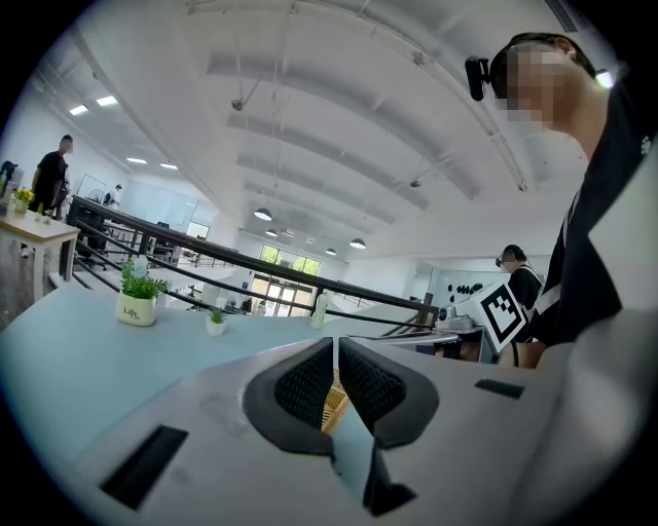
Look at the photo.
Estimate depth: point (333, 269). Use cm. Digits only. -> 643
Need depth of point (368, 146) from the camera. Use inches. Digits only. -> 101
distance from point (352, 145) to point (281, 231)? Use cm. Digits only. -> 407
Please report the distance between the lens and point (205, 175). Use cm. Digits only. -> 260
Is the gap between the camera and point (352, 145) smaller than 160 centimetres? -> No.
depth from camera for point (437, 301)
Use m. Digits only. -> 4.45
